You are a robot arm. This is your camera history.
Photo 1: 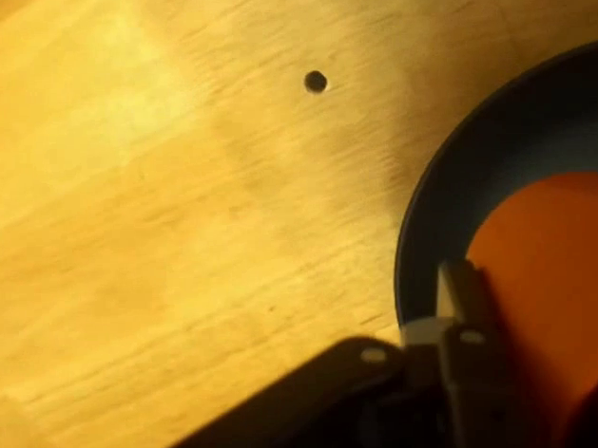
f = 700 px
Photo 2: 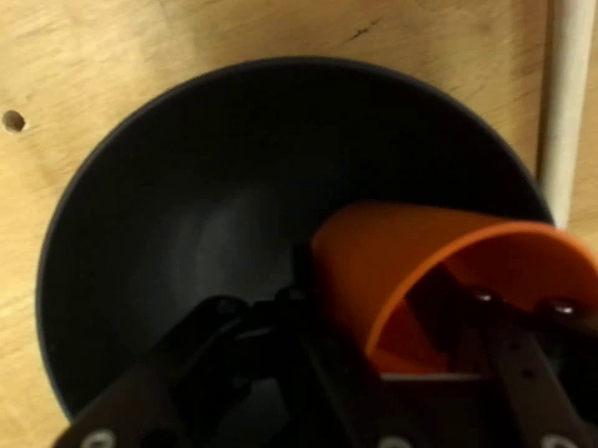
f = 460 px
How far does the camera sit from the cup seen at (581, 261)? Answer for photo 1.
about 12.6 cm

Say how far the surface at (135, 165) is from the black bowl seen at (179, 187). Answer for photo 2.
about 3.2 cm

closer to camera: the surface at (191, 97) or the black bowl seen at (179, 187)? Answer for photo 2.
the surface at (191, 97)

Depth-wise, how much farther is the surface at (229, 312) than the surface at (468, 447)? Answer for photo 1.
about 25.3 cm

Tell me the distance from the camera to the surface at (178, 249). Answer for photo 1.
about 33.5 cm

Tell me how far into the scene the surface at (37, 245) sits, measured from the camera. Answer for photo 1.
about 35.1 cm

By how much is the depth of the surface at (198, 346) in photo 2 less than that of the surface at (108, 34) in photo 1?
20.7 cm

